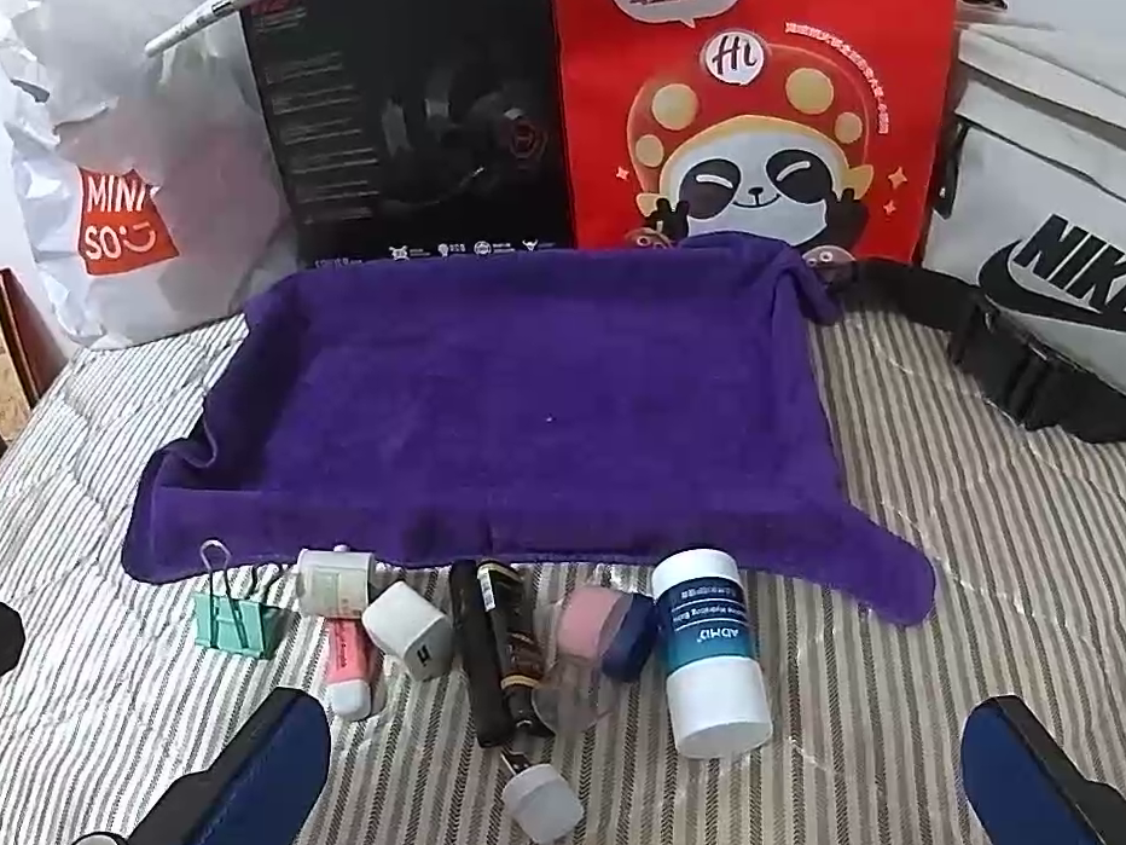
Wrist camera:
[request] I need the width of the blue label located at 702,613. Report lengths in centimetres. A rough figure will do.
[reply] ~3 centimetres.
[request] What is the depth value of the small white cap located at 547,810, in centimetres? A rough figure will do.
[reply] ~24 centimetres.
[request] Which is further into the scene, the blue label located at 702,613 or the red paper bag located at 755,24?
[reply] The red paper bag.
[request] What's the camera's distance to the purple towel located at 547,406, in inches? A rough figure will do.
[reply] ~16 inches.
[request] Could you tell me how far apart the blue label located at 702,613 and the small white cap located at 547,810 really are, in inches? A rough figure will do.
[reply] ~4 inches.
